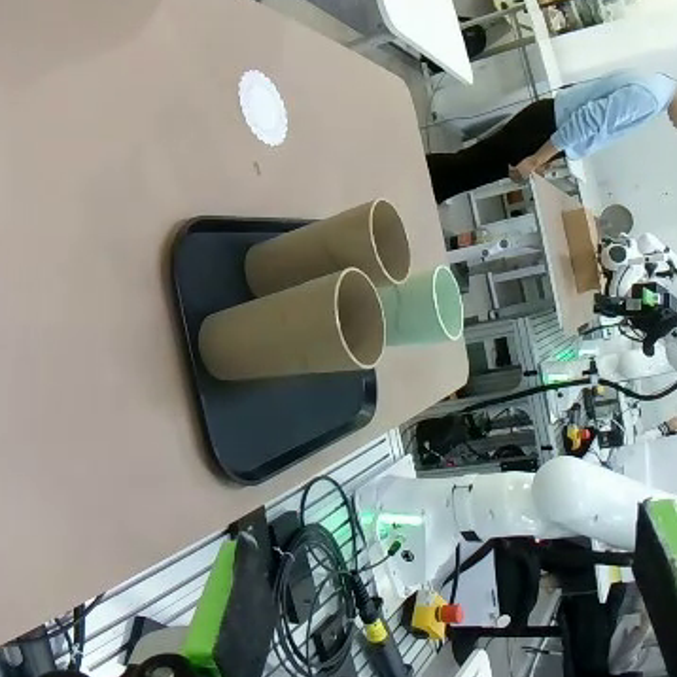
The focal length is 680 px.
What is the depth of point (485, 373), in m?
2.676
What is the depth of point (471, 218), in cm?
377.9
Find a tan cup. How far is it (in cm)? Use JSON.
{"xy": [322, 324], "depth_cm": 54.7}
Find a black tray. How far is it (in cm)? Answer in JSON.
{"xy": [263, 426], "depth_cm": 68.0}
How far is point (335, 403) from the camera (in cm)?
81.8
